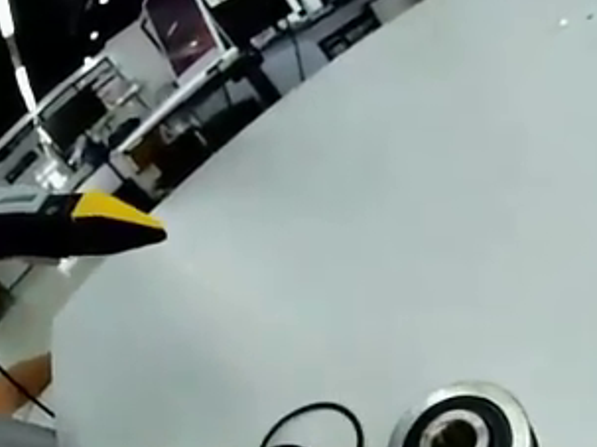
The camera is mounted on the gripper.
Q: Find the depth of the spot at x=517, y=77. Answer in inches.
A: The spot at x=517, y=77 sits about 11 in away.
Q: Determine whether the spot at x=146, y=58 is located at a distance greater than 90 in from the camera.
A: Yes
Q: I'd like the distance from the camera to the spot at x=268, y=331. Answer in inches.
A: The camera is 8 in from the spot at x=268, y=331.
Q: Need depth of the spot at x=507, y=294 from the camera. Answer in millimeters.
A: 143 mm.
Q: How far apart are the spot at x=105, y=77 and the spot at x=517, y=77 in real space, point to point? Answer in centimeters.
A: Looks like 403 cm.
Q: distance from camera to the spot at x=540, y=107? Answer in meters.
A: Around 0.23 m.
